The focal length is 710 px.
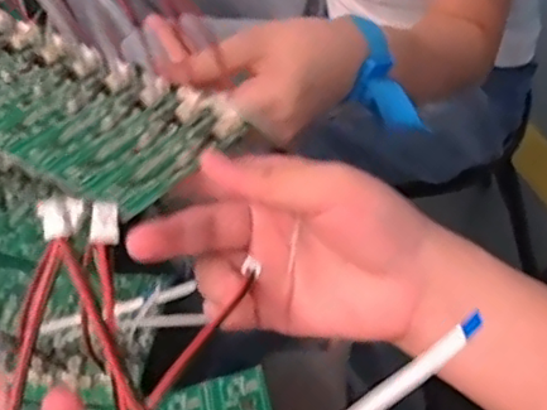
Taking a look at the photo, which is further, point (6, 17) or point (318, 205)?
point (6, 17)

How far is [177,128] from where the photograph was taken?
0.334 m

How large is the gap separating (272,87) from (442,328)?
5.66 inches

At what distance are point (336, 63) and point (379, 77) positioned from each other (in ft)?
0.142

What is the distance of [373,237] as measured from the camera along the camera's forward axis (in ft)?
0.979

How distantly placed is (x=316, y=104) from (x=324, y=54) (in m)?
0.027

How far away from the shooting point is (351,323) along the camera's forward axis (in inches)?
12.28

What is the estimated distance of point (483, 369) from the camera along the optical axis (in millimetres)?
313

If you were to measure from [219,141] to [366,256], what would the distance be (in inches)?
3.36

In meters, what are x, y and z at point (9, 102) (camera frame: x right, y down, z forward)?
(-0.118, -0.047, 0.358)

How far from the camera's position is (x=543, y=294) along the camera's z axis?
317 millimetres

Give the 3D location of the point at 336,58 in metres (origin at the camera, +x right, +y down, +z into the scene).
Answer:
(0.035, -0.078, 0.382)

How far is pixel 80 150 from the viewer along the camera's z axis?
0.326m

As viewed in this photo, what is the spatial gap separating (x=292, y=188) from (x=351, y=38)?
143mm

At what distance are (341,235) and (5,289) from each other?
0.261 m

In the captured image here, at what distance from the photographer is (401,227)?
0.987 ft

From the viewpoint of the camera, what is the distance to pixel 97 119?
0.344 meters

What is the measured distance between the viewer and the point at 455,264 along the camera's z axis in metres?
0.307

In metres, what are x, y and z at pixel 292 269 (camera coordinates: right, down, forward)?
(0.010, 0.029, 0.324)
